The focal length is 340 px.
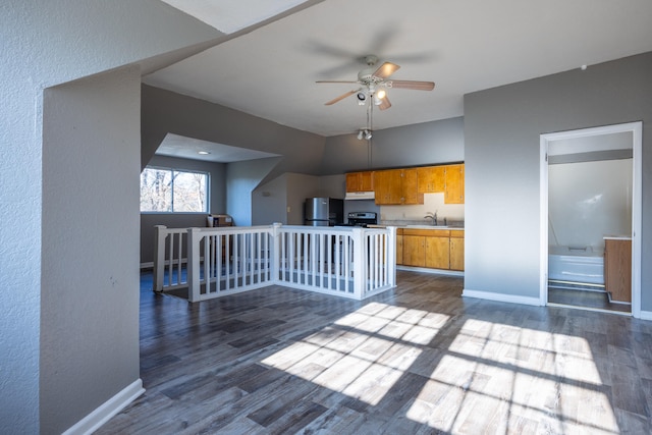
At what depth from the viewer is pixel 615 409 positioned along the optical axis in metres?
1.95

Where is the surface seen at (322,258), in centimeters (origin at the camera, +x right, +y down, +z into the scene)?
(-5, 58, 488)

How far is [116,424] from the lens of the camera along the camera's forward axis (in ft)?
5.90

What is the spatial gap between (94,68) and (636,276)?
496 centimetres

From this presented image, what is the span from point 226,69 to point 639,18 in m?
3.85

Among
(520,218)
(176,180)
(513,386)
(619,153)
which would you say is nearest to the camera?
(513,386)

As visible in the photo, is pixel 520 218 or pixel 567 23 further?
pixel 520 218

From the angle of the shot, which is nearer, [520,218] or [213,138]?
[520,218]

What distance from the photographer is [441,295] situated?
469 cm

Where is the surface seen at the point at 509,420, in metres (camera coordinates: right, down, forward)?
(0.99, 1.10, 1.85)

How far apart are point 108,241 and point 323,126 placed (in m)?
5.17

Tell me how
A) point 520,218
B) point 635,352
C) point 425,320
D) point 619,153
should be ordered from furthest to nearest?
point 619,153 → point 520,218 → point 425,320 → point 635,352

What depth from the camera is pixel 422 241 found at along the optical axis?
6609 millimetres

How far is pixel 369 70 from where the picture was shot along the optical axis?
3.45 meters

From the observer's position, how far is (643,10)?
2.71m

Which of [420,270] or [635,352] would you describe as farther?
[420,270]

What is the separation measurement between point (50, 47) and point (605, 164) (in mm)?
7081

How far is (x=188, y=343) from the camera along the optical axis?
115 inches

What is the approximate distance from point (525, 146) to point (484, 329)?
7.63ft

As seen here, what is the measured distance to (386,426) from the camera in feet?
5.90

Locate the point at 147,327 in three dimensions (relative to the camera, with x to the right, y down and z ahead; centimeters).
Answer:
(-174, 107, 334)

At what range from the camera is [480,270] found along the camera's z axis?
4.56m

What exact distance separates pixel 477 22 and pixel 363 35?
0.96 metres
